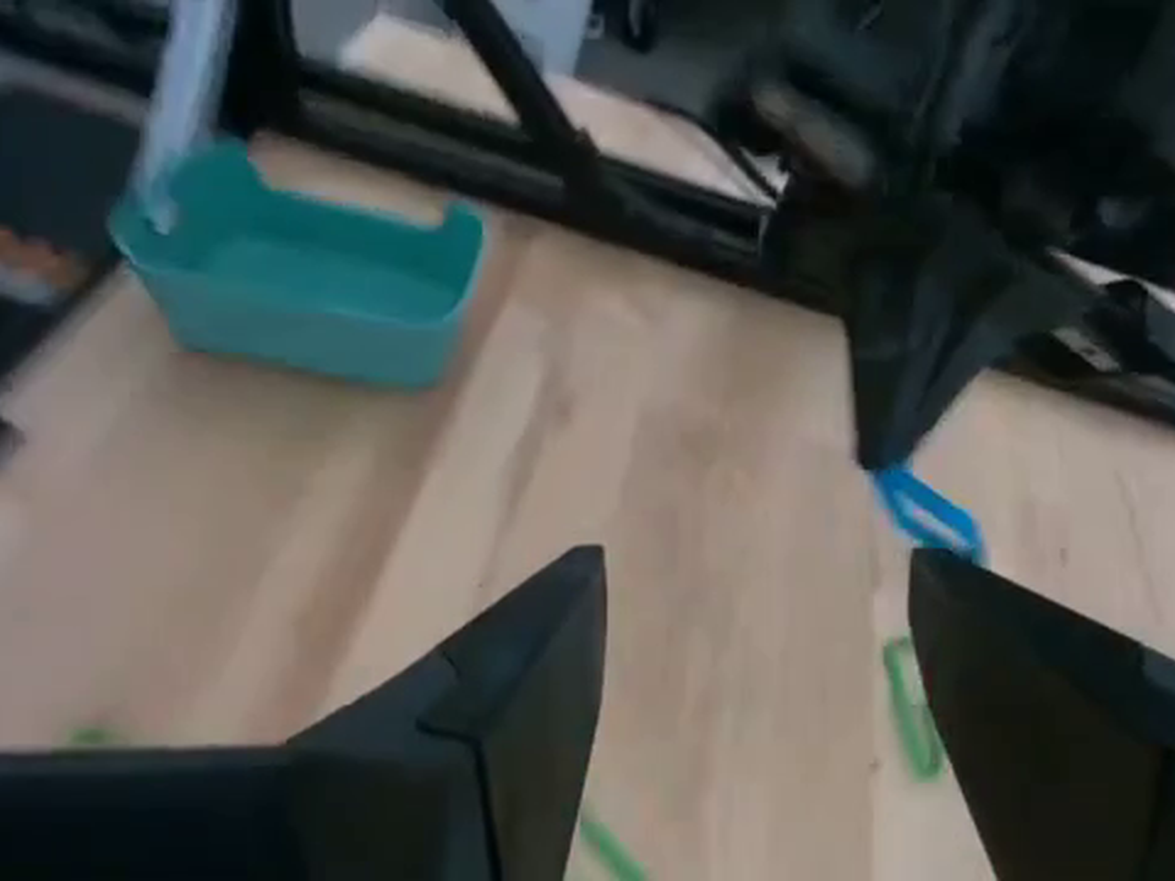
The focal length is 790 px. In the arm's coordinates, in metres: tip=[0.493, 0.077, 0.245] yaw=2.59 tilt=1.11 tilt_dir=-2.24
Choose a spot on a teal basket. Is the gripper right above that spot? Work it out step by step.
Teal basket: at (272, 253)
Spot straight below the gripper: below the picture
Offset right in the picture: about -0.193 m
Offset up in the picture: about 0.308 m
Picture right, in the arm's axes = (cos(yaw), sin(yaw)) = (cos(2.59), sin(2.59)) = (-0.852, 0.524)
Picture up, in the arm's axes = (-sin(yaw), cos(yaw)) = (-0.524, -0.852)
Move = offset right * picture right + offset up * picture up = -0.193 * (-0.852, 0.524) + 0.308 * (-0.524, -0.852) = (0.003, -0.364) m
Target = tip + move = (0.493, 0.077) + (0.003, -0.364) = (0.496, -0.287) m
Distance to move = sqrt(0.003^2 + (-0.364)^2) = 0.364 m
Lined up (within 0.02 m)? 0.364 >= 0.02, so no
